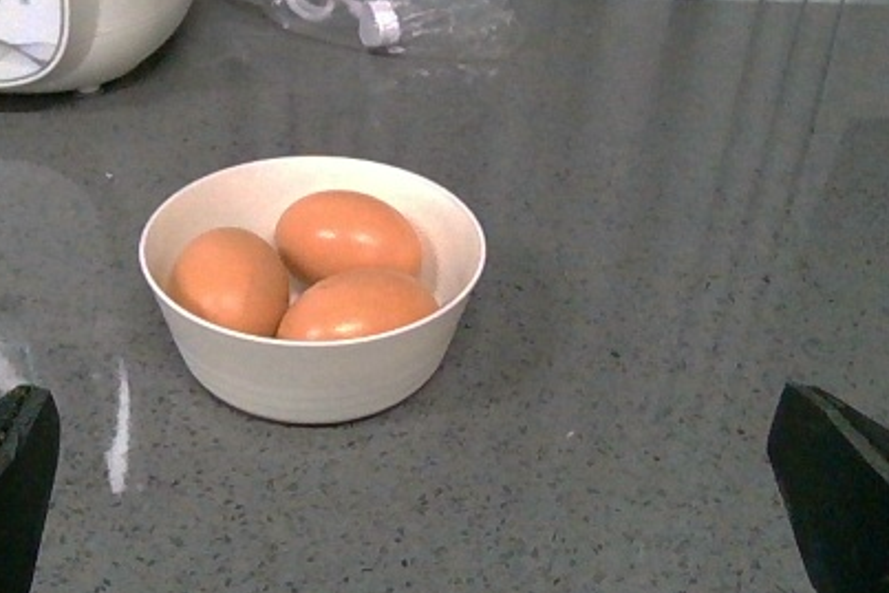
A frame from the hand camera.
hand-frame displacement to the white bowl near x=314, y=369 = 0.012 meters to the left, 0.101 meters down and 0.127 meters forward
